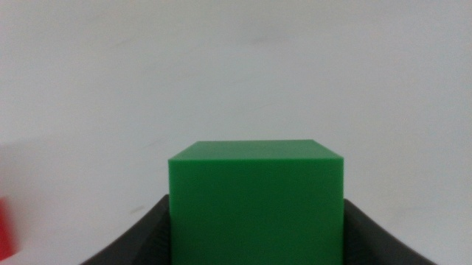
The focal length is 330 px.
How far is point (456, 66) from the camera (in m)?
0.268
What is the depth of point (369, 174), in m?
0.268
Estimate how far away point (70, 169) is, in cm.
28.1
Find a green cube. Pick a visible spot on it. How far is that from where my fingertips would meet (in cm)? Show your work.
Where the fingertips would meet: at (251, 224), depth ≈ 11.9 cm
Green cube: at (256, 191), depth ≈ 9.7 cm
Forward = object depth − fingertip depth = 9.7 − 11.9 = -2.2 cm
Right of the fingertips ≈ 0.0 cm
Down from the fingertips ≈ -1.5 cm
Straight-line distance = √(forward² + right² + down²) = √((-2.2)² + 0.0² + (-1.5)²) = 2.7 cm
